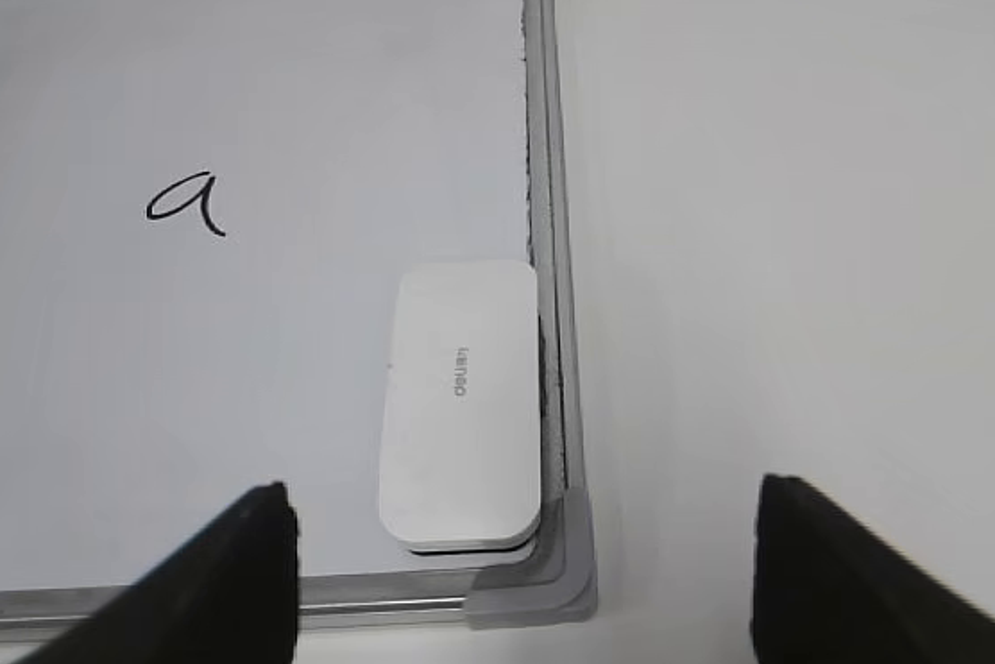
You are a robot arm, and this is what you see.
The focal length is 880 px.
Along the camera's axes (x forward, y left, z up), how many mm is the eraser from the gripper's fingertips in x, in y, and in z? Make each value positive if it lies on that axis's positive side of the fingertips. [230, 26, 8]
